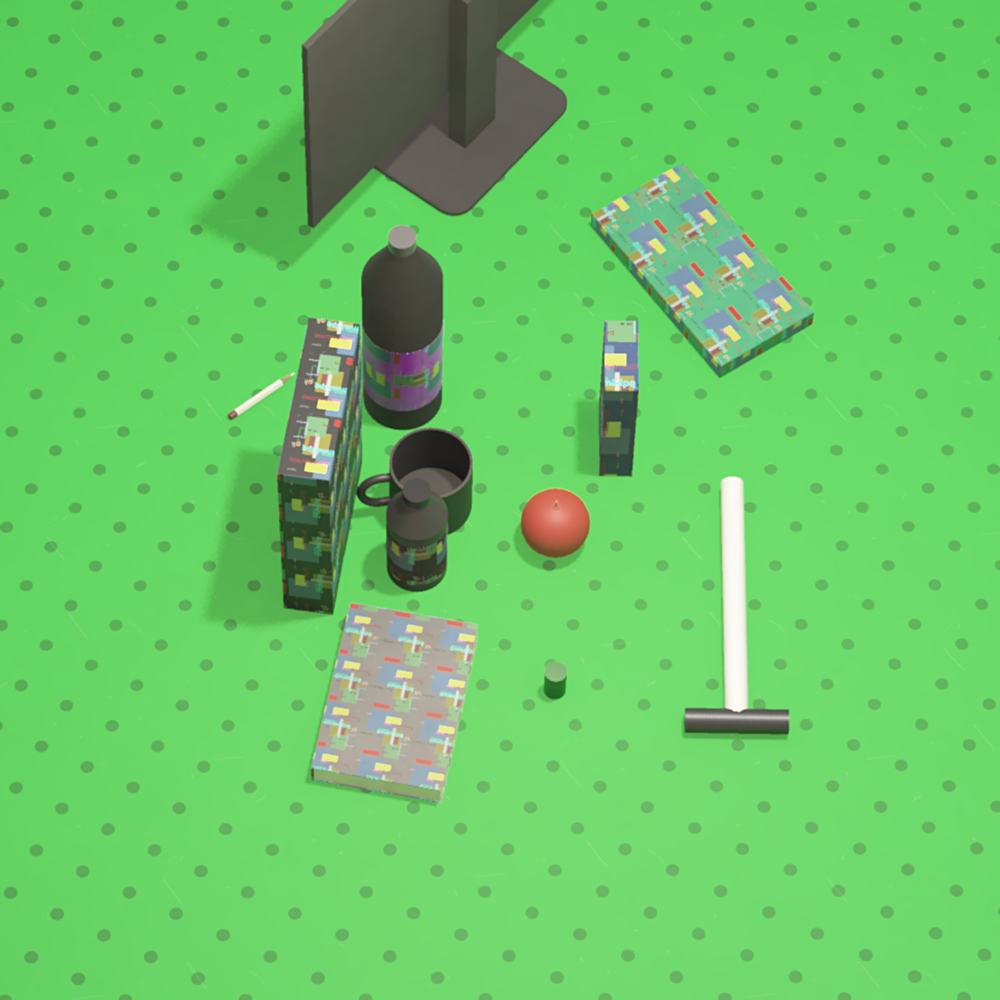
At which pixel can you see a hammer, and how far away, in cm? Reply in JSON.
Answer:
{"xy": [735, 636], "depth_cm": 482.1}

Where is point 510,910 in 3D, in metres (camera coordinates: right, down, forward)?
(0.011, 0.425, 4.676)

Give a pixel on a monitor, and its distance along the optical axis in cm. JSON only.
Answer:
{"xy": [419, 101], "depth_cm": 504.9}

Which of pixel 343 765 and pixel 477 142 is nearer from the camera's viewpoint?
pixel 343 765

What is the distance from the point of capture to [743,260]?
199.75 inches

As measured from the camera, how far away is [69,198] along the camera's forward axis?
5.134 meters

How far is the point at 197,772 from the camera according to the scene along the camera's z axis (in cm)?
475.4

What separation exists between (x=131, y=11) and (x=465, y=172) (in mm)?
455

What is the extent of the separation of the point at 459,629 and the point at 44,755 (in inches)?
18.09

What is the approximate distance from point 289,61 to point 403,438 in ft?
1.934

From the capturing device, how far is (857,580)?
192.48 inches

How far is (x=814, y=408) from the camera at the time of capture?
16.414ft

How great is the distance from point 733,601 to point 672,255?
452 millimetres

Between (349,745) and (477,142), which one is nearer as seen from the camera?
(349,745)

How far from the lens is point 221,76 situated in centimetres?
522.7

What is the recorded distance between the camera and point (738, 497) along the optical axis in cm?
491.3

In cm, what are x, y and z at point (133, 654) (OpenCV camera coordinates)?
(-39.2, 16.5, 482.7)

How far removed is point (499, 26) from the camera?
16.794ft
